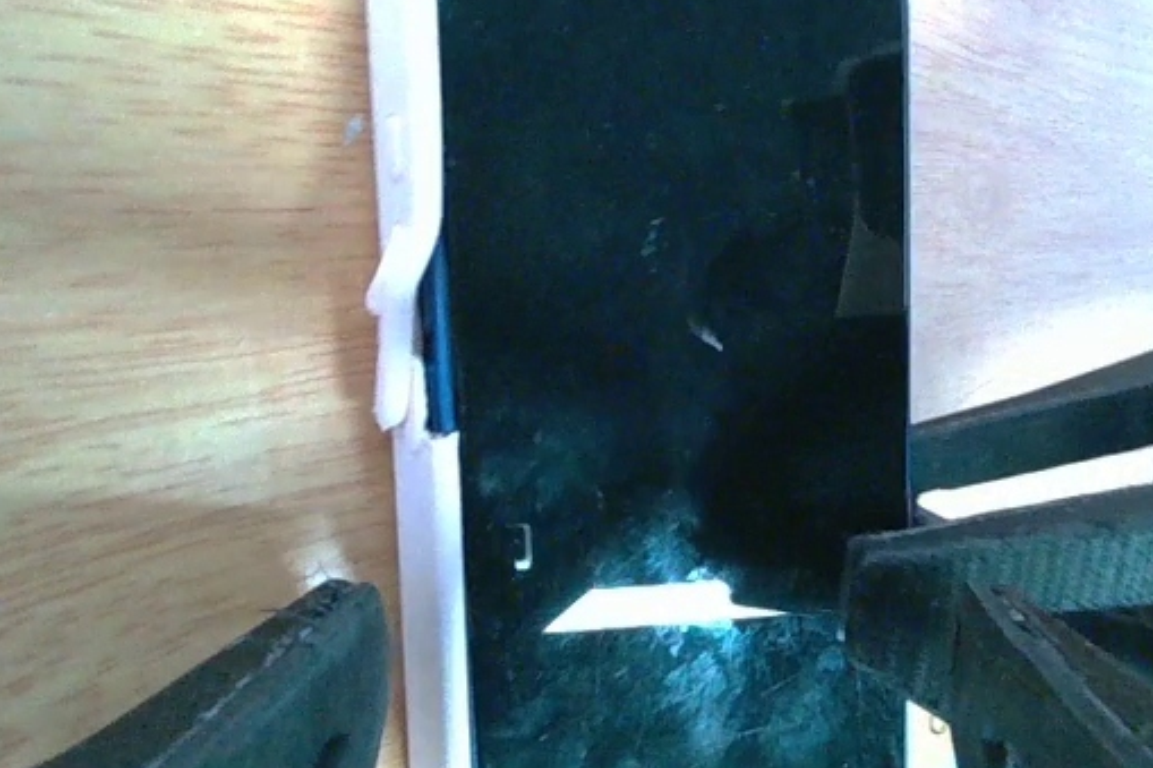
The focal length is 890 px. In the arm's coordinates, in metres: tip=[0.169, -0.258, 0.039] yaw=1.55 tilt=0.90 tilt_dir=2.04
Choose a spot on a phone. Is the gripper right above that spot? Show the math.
Phone: at (639, 75)
Going straight down, the gripper lands at: (555, 589)
Gap right in the image ≈ 0.011 m
Gap up in the image ≈ 0.063 m
Image right, in the arm's axes = (cos(yaw), sin(yaw)) = (cos(1.55), sin(1.55)) = (0.021, 1.000)
Image up, in the arm's axes = (-sin(yaw), cos(yaw)) = (-1.000, 0.021)
Move = gap right · image right + gap up · image up = 0.011 · (0.021, 1.000) + 0.063 · (-1.000, 0.021) = (-0.063, 0.012) m
New position = tip + move = (0.169, -0.258) + (-0.063, 0.012) = (0.106, -0.246) m
Distance to move = √((-0.063)² + 0.012²) = 0.064 m
Lined up (within 0.02 m)? 0.064 ≥ 0.02, so no
